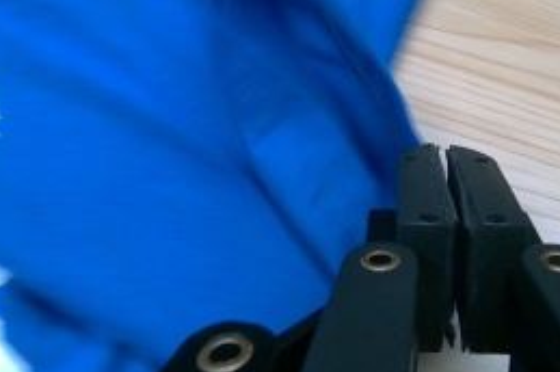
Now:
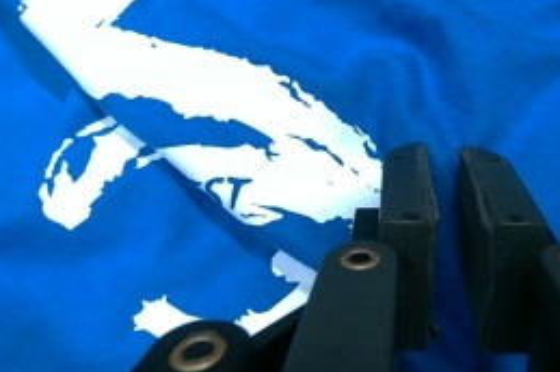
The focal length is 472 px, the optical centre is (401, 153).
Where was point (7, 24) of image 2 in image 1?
out of view
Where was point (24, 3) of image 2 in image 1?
out of view
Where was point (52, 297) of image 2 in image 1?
out of view
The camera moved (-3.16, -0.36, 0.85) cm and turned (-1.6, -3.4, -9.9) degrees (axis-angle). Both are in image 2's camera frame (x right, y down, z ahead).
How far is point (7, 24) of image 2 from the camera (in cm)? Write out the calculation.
Same point in image 1: out of view, so can't triangulate
Depth: about 11.7 cm
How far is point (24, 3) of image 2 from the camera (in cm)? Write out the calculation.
Same point in image 1: out of view, so can't triangulate
Depth: about 11.0 cm
